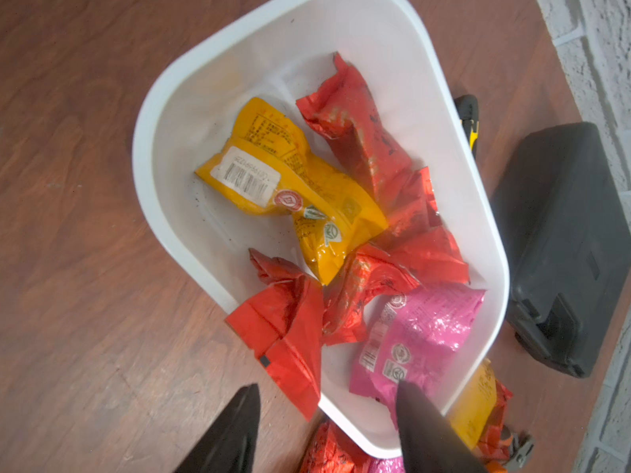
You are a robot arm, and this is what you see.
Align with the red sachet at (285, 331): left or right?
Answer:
left
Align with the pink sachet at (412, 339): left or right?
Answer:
right
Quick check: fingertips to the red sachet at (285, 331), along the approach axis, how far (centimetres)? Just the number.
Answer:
2.0
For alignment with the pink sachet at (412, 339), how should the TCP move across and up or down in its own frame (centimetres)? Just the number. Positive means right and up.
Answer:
6.4, -7.1
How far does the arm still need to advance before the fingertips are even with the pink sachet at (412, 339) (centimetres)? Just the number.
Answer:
9.1
